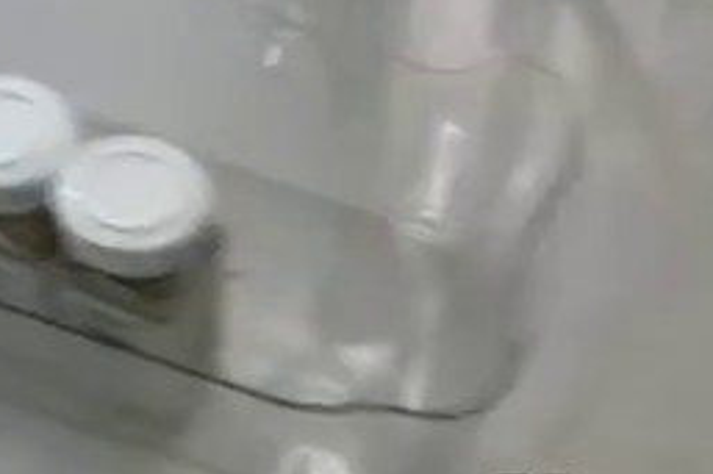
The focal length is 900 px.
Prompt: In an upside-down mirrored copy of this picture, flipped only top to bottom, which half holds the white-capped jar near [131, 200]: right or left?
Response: left

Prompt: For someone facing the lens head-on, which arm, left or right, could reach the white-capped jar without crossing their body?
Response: right

